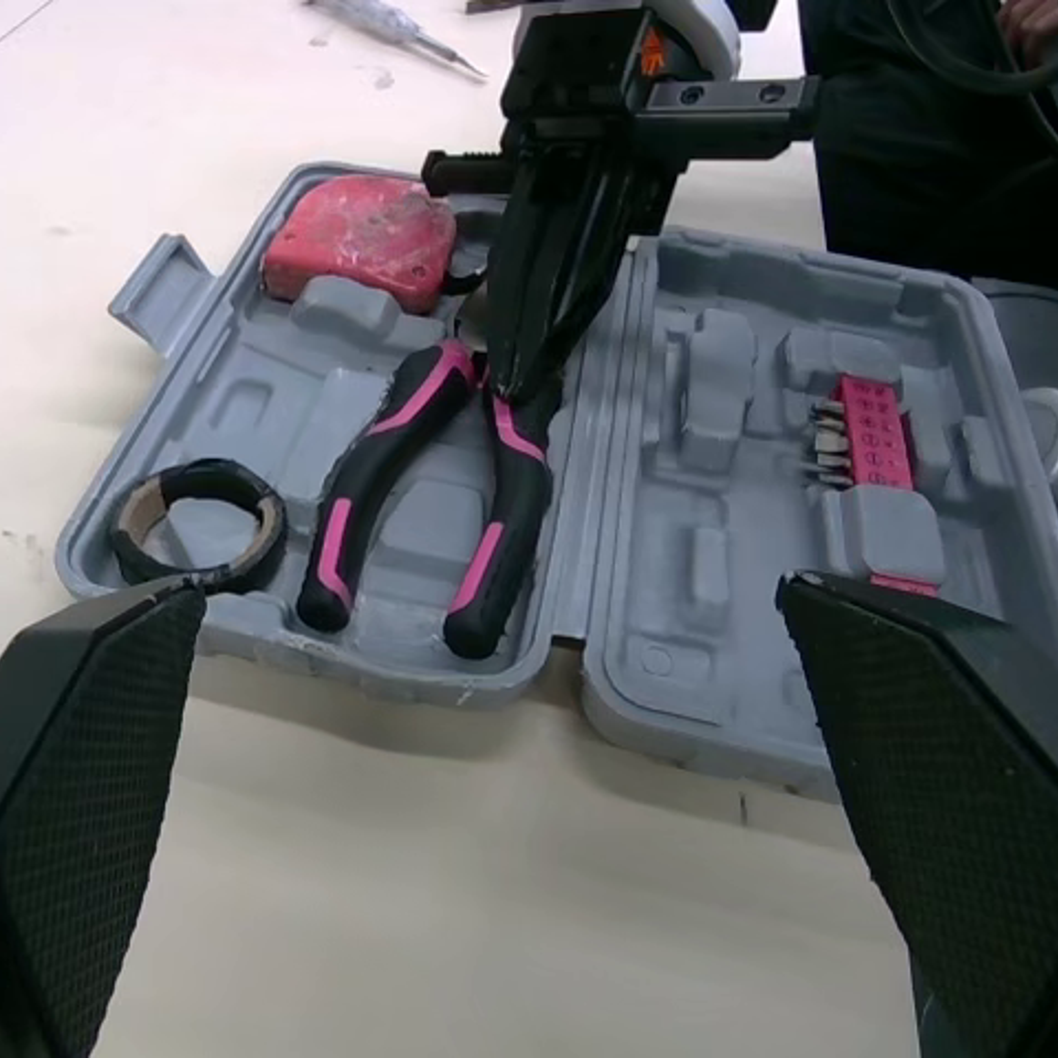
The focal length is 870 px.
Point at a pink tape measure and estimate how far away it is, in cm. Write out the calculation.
Location: (362, 230)
Opposite edges: (275, 231), (453, 250)
Size in pixels = sqrt((453 - 275)^2 + (250 - 231)^2) = 179 px
True size ≈ 5.9 cm
Distance = focal length * true size / size in pixels = 870 * 5.9 / 179 = 28.7 cm
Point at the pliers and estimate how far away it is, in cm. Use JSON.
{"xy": [380, 468], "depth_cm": 22.3}
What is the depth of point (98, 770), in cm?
7.1
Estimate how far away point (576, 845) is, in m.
0.181
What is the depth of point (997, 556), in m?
0.230
